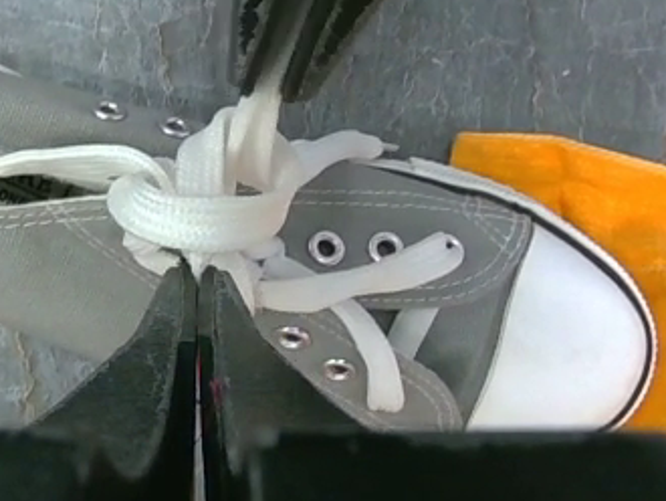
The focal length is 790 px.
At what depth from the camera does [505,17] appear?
26.3 centimetres

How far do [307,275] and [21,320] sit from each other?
0.237 ft

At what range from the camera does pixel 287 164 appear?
0.529 ft

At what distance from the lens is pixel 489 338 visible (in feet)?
0.732

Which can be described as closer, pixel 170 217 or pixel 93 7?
pixel 170 217

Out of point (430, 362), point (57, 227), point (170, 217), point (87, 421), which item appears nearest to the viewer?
point (87, 421)

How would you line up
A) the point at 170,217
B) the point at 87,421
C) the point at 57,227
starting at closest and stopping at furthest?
the point at 87,421
the point at 170,217
the point at 57,227

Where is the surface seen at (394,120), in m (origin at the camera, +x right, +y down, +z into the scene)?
(0.019, -0.042, 0.256)

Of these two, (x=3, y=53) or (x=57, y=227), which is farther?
(x=3, y=53)

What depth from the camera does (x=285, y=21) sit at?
12.3 cm

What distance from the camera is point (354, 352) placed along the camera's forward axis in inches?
8.07

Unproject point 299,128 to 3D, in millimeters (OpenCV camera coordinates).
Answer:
(-11, -38, 247)

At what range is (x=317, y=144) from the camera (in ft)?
0.671

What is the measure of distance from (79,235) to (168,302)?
64 millimetres

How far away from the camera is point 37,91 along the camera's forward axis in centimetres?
18.2

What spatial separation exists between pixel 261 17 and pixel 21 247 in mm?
95

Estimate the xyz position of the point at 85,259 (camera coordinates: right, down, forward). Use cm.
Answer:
(-5.9, 0.2, 18.3)

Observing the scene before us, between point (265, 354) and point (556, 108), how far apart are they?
0.637 ft

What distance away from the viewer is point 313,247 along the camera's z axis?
0.206 m

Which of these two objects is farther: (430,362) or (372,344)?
(430,362)

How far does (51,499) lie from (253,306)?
150 mm

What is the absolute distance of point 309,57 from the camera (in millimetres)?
125
